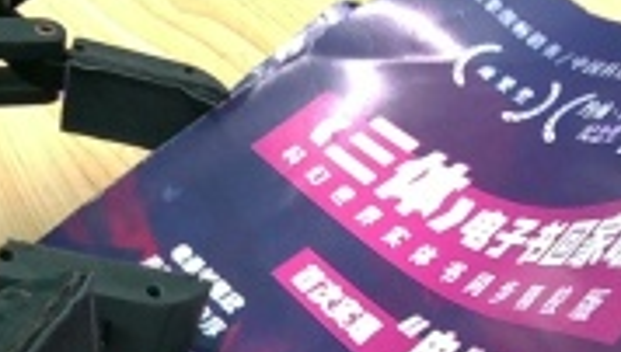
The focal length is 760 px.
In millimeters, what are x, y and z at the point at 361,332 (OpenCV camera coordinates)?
(10, 31, 146)

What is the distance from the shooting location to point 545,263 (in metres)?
0.14

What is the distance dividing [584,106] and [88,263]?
107 mm

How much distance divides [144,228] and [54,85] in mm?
44

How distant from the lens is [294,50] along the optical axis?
0.664 ft

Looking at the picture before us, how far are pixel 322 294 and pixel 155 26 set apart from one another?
0.19 m

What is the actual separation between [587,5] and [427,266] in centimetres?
12.1

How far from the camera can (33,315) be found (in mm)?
79

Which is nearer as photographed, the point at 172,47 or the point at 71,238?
the point at 71,238

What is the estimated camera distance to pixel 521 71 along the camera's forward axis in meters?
0.17

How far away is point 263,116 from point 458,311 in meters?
0.08

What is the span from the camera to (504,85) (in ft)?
0.57

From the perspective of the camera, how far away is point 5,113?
1.028 feet

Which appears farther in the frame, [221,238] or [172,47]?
[172,47]

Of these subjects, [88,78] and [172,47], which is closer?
[88,78]

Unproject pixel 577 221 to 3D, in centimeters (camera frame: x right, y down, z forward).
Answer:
(5.0, 0.9, 14.3)

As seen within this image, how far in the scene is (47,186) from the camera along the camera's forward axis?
27.1 cm

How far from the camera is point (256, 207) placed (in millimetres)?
177

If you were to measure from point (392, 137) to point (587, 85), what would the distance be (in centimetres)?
4.4

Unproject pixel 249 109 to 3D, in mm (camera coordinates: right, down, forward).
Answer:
(-15, -16, 196)

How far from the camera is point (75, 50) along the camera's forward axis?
192mm
